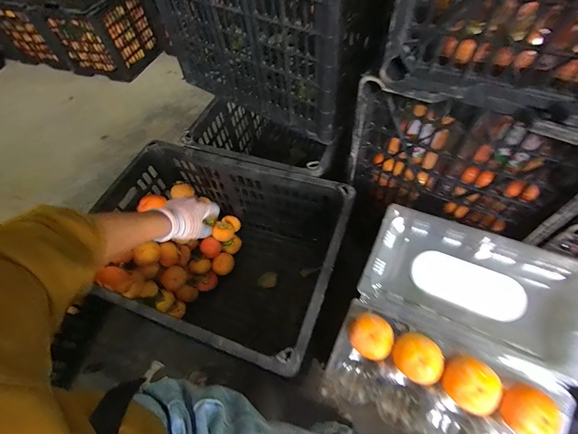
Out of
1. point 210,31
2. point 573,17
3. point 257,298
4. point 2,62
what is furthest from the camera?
point 2,62

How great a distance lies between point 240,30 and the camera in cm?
57.1

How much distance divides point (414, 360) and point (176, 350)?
1.920 feet

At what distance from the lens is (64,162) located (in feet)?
3.53

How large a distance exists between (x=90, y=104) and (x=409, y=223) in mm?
1390

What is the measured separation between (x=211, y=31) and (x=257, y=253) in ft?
1.80

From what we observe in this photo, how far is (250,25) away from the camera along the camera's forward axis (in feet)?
1.79

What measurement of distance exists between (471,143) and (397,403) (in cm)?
38.6

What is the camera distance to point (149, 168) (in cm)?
68.0

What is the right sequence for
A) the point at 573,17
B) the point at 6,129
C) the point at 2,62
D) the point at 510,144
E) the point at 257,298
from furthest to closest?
the point at 2,62
the point at 6,129
the point at 257,298
the point at 510,144
the point at 573,17

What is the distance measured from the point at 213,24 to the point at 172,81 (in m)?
0.76

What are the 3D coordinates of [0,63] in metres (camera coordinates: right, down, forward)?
(-1.342, -0.714, 1.364)

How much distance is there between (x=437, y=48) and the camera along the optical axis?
38.0 cm

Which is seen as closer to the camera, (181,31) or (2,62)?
(181,31)

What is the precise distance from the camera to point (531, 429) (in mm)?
307

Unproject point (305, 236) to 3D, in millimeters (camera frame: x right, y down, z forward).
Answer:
(45, 53, 821)

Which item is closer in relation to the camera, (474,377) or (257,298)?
(474,377)

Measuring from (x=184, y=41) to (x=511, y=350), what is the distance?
2.821 ft

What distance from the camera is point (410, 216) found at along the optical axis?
1.458 ft

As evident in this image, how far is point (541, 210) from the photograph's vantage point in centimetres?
47.5

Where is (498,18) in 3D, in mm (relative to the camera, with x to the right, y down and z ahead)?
(237, -224, 331)

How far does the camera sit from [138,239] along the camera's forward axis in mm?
412

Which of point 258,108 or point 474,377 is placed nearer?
point 474,377
